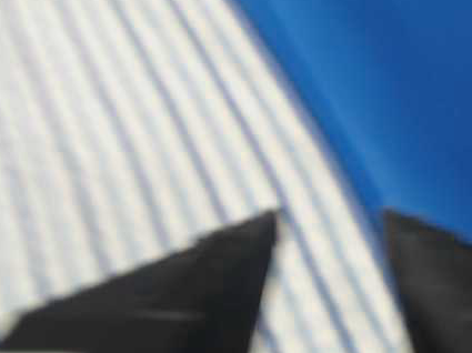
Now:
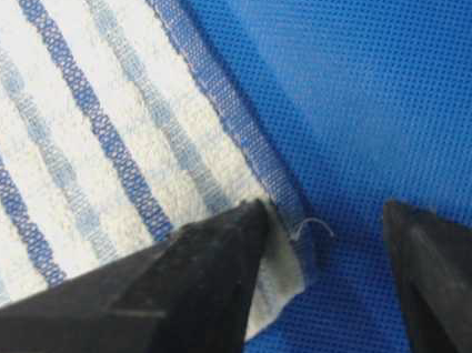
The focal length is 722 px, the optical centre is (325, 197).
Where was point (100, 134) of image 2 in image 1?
[322, 293]
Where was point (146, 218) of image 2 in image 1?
[343, 338]
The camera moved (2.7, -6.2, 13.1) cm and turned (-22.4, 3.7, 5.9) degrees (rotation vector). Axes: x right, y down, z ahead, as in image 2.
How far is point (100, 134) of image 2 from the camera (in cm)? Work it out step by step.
Same point in image 1: (322, 293)
Lens distortion: small
Corrected for the turn = (322, 293) rotated by (22.4, -3.7, -5.9) degrees = (269, 9)
Shift in x = 269 - 100 = 169 px
Pixels from centre = 269 - 325 = -56 px
Depth = (focal length * move right - pixels from centre * move ahead) / shift = (722 * 2.7 - (-56) * 13.1) / 169 = (1949.4 - (-733.6)) / 169 = 2683 / 169 = 15.9 cm
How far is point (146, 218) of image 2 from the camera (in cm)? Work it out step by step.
Same point in image 1: (343, 338)
Lens distortion: small
Corrected for the turn = (343, 338) rotated by (22.4, -3.7, -5.9) degrees = (296, 52)
Shift in y = 52 - 218 = -166 px
Pixels from centre = 52 - 197 = -145 px
Depth = (focal length * move down - pixels from centre * move ahead) / shift = (722 * (-6.2) - (-145) * 13.1) / (-166) = (-4476.4 - (-1899.5)) / (-166) = -2576.9 / (-166) = 15.5 cm
